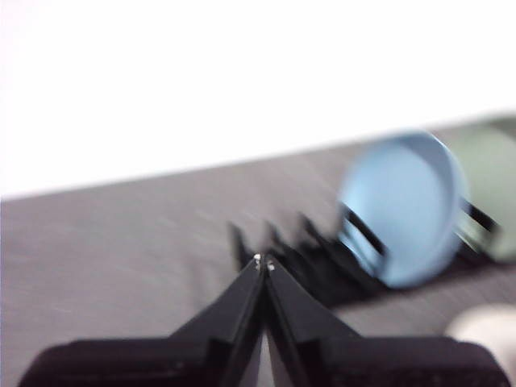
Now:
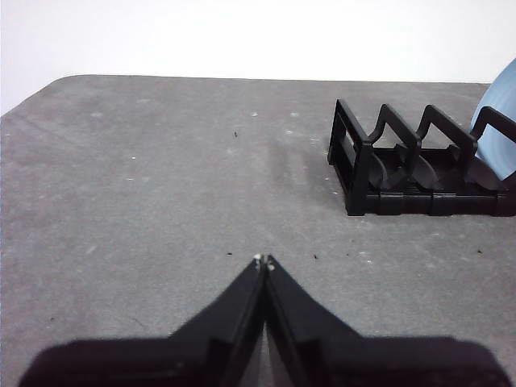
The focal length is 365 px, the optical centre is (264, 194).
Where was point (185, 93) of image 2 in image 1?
[96, 207]
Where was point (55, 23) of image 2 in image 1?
out of view
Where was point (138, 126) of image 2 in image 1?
[55, 265]
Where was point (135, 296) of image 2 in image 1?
out of view
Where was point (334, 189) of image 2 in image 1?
hidden
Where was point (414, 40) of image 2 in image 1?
[293, 114]
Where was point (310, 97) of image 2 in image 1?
[214, 185]
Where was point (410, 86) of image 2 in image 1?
[299, 152]
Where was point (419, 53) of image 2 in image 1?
[301, 123]
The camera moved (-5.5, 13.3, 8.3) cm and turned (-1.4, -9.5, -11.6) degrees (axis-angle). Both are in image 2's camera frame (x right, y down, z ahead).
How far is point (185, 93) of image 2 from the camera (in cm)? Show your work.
In image 1: (96, 207)
Lens distortion: small
With the camera's turn undone = (96, 207) rotated by (1.4, 9.5, 11.6) degrees = (166, 171)
Parallax in y = 171 − 93 = 78 px
Pixels from centre = 171 − 194 = -23 px
Depth = (focal length × move down − pixels from centre × move ahead) / parallax = (365 × 13.3 − (-23) × 8.3) / 78 = (4854.5 − (-190.9)) / 78 = 5045.4 / 78 = 64.7 cm
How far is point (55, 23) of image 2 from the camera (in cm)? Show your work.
In image 1: out of view, so can't triangulate
Depth ≈ 67.5 cm
